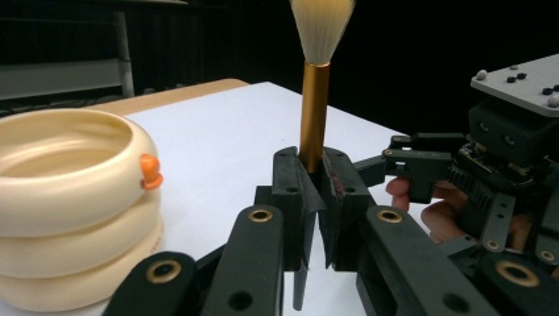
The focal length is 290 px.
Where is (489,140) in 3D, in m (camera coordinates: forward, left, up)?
(0.184, -0.136, 0.012)

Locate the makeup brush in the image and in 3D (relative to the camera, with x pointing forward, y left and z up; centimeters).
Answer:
(314,99), at (9.3, -1.1, 1.9)

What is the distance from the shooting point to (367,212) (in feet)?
0.240

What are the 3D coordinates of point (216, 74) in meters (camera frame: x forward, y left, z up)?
(1.436, 0.316, 0.422)

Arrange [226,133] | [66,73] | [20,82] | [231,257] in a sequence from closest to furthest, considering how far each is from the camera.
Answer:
[231,257], [226,133], [20,82], [66,73]

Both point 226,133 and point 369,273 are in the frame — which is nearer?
point 369,273

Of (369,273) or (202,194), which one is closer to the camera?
(369,273)

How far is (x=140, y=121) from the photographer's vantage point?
1.298 feet

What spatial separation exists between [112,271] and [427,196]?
227 millimetres

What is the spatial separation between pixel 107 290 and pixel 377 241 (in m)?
0.183

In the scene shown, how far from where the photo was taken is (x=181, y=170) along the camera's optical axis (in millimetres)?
319

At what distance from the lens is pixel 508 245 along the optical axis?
17.2 cm

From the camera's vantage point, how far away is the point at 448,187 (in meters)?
0.232

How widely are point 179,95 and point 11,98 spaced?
49.63 inches

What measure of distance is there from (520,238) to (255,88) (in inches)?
19.90

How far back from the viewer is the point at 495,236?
0.508 ft

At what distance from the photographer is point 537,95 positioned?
156mm

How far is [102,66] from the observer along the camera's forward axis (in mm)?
1517
